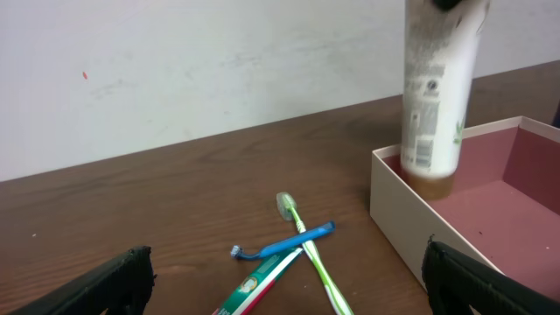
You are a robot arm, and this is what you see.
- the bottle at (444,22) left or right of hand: Right.
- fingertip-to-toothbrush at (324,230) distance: 0.23m.
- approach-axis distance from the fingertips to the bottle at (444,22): 0.15m.
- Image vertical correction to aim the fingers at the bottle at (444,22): Up.
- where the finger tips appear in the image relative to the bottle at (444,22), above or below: Below.
